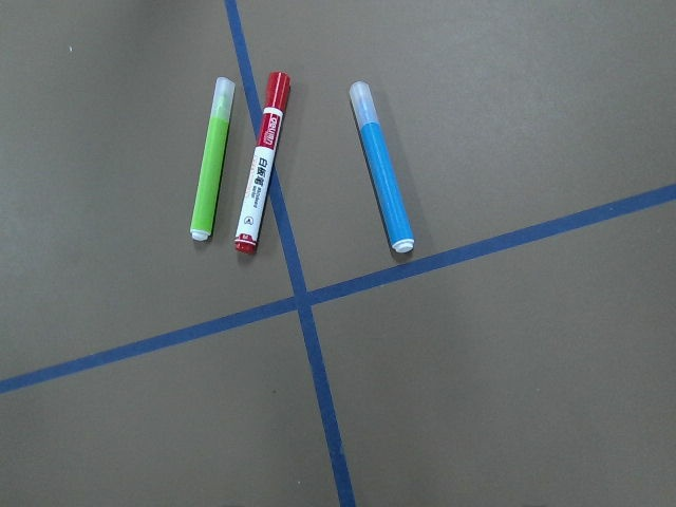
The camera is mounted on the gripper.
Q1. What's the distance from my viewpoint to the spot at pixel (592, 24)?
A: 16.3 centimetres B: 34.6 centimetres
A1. B

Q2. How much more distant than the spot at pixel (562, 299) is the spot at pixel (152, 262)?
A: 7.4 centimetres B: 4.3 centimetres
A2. A

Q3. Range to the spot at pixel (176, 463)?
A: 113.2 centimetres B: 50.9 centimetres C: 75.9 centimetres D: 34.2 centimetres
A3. D

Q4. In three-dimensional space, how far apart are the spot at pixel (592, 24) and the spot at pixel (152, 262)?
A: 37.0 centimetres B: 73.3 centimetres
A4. A

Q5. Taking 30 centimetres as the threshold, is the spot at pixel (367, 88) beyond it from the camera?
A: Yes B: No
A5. A

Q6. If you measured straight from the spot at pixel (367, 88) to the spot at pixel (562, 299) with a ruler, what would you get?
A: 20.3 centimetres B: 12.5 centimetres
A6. A

